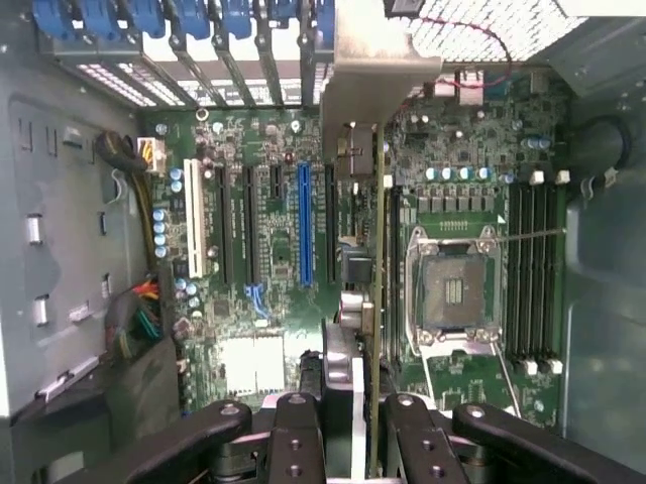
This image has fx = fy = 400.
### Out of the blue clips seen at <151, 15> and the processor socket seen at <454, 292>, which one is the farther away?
The processor socket, by depth.

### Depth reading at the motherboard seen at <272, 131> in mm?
About 296mm from the camera.

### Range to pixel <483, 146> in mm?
Roughly 305mm.

